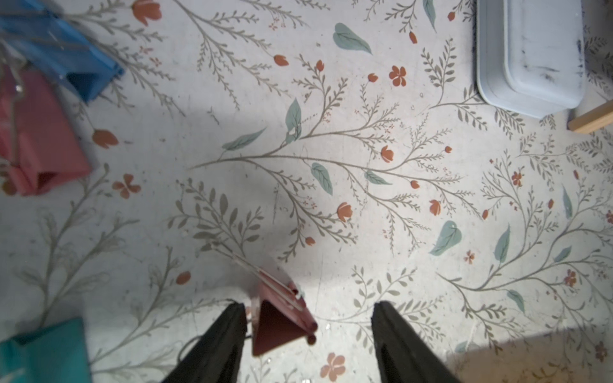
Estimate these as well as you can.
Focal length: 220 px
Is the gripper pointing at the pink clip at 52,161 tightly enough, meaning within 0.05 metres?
No.
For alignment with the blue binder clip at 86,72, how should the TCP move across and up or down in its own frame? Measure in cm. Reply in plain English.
To line the gripper up with the blue binder clip at 86,72 in its own frame, it should move 10.7 centimetres to the left and 8.9 centimetres up.
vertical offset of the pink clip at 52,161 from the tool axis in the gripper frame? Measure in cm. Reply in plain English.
The TCP, moving up or down in the gripper's own frame to center on the pink clip at 52,161, needs to go 5.5 centimetres up.
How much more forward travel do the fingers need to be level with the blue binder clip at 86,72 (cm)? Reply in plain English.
For the fingertips to be even with the blue binder clip at 86,72, the arm must advance 5.6 centimetres.
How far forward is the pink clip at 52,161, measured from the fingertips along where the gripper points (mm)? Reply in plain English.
Measured along the approach axis, the fingertips are short of the pink clip at 52,161 by 31 millimetres.
